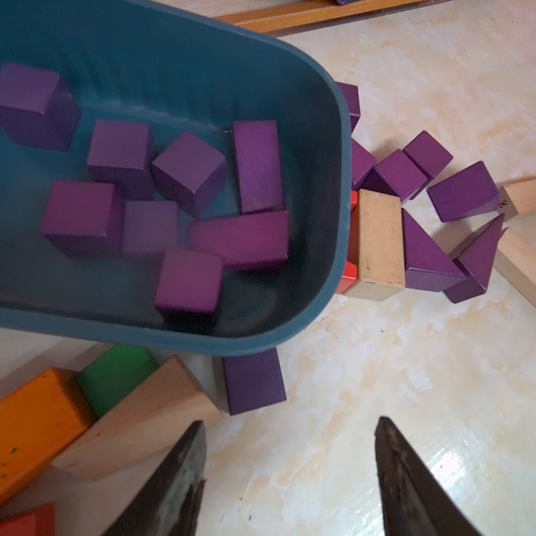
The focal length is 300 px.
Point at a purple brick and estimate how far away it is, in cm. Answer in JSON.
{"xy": [190, 168], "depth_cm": 17.1}
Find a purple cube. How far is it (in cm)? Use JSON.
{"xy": [31, 105], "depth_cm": 16.6}
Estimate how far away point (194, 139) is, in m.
0.178
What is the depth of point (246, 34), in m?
0.168
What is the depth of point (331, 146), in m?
0.164
